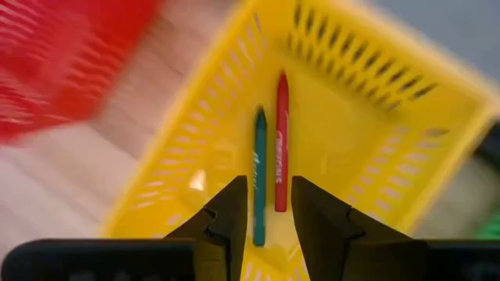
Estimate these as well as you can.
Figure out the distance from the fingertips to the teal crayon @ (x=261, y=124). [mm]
The teal crayon @ (x=261, y=124) is 62 mm away.

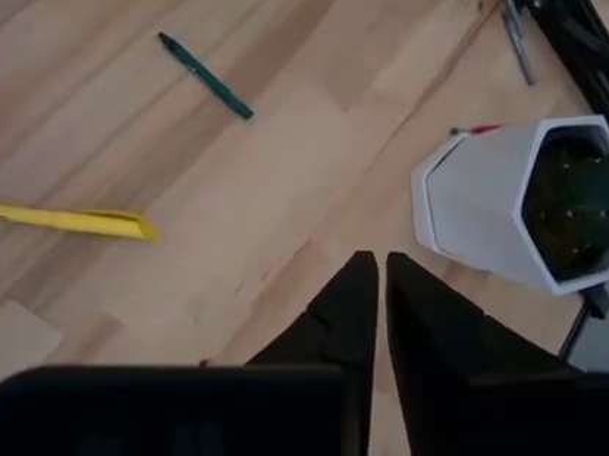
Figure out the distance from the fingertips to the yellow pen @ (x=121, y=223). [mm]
The yellow pen @ (x=121, y=223) is 265 mm away.

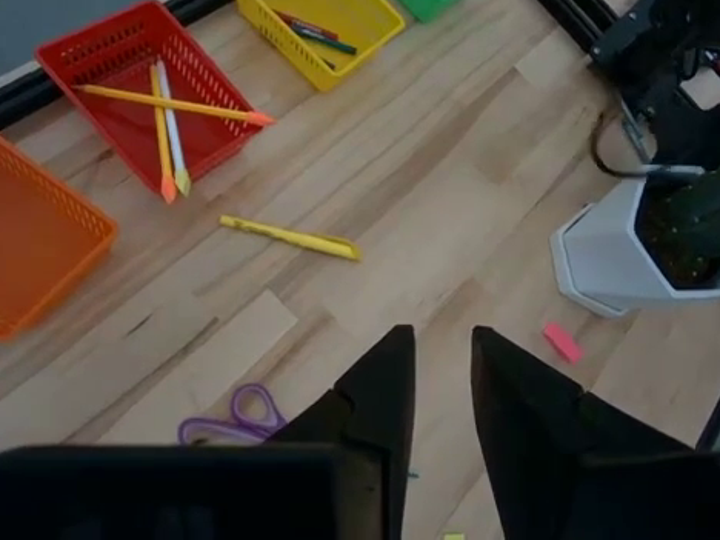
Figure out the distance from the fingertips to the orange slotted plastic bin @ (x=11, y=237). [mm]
The orange slotted plastic bin @ (x=11, y=237) is 441 mm away.

